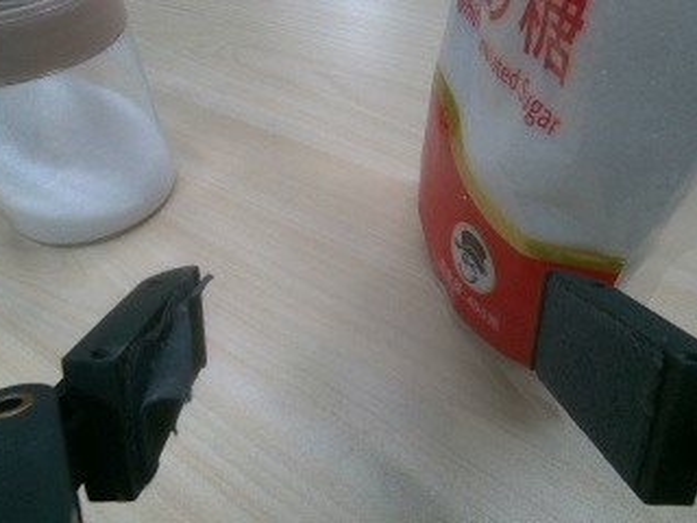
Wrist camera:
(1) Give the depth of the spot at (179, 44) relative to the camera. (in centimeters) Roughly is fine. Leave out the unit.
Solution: 34
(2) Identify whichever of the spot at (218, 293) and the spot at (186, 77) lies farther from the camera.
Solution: spot at (186, 77)
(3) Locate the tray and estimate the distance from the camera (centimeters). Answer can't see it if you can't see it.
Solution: can't see it
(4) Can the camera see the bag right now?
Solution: Yes.
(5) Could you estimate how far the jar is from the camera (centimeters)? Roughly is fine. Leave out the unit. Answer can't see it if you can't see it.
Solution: 16
